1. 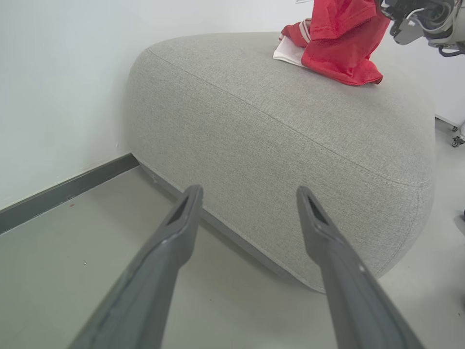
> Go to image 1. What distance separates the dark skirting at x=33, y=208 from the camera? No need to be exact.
Maybe 19 inches.
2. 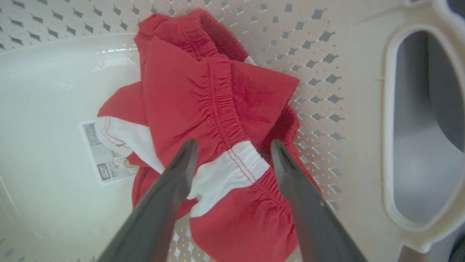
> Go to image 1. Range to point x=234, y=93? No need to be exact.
Maybe 14 inches.
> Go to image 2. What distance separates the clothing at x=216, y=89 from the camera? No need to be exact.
5 inches.
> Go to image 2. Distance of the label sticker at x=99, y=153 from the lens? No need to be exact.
It's 7 inches away.
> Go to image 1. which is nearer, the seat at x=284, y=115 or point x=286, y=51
The seat at x=284, y=115, it seems.
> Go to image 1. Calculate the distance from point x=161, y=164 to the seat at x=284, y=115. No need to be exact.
~10 inches
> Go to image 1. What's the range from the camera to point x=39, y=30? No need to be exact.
Looks like 14 inches.
